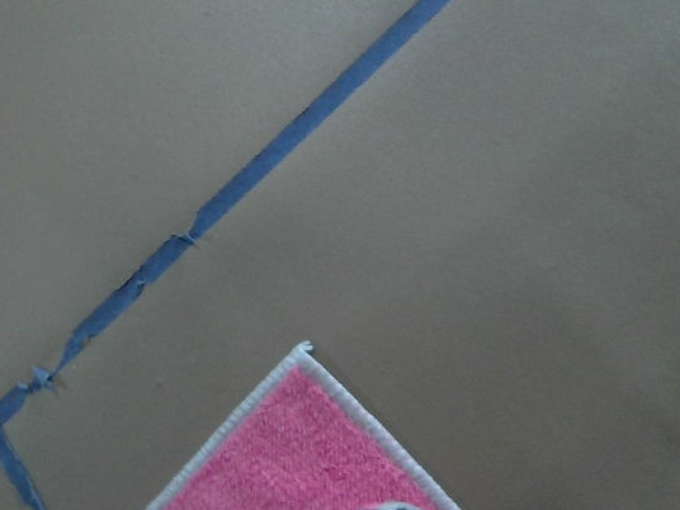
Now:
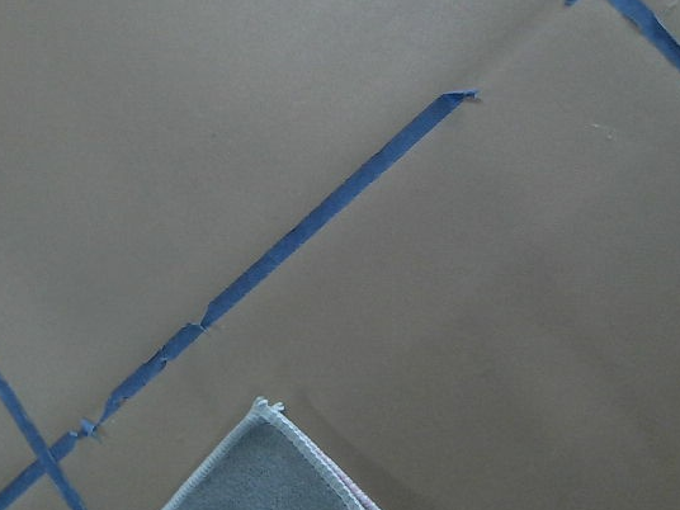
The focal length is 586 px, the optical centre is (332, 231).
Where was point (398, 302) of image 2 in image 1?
[439, 187]
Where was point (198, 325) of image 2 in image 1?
[185, 236]
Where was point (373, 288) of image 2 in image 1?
[406, 173]
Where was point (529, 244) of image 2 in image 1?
[602, 101]
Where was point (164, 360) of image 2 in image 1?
[141, 284]
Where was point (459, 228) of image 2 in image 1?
[512, 91]
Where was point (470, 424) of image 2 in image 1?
[539, 334]
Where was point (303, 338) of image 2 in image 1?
[318, 241]
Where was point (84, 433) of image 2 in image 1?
[36, 385]
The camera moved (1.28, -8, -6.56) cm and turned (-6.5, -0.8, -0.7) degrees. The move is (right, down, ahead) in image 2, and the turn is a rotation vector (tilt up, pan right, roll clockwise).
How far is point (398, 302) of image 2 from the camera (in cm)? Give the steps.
Same point in image 1: (439, 187)
Lens distortion: small
Without the rotation = (439, 187) rotated by (6.5, 0.8, 0.7) degrees = (450, 120)
Parallax in y = 120 - 302 = -182 px
Pixels from centre = 120 - 231 = -111 px
Depth = (focal length * move down - pixels from centre * move ahead) / parallax = (586 * (-8) - (-111) * (-6.56)) / (-182) = (-4688 - 728.16) / (-182) = -5416.16 / (-182) = 29.8 cm
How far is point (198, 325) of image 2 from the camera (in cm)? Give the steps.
Same point in image 1: (185, 236)
Lens distortion: small
Without the rotation = (185, 236) rotated by (6.5, 0.8, 0.7) degrees = (193, 168)
Parallax in y = 168 - 325 = -157 px
Pixels from centre = 168 - 231 = -63 px
Depth = (focal length * move down - pixels from centre * move ahead) / parallax = (586 * (-8) - (-63) * (-6.56)) / (-157) = (-4688 - 413.28) / (-157) = -5101.28 / (-157) = 32.5 cm
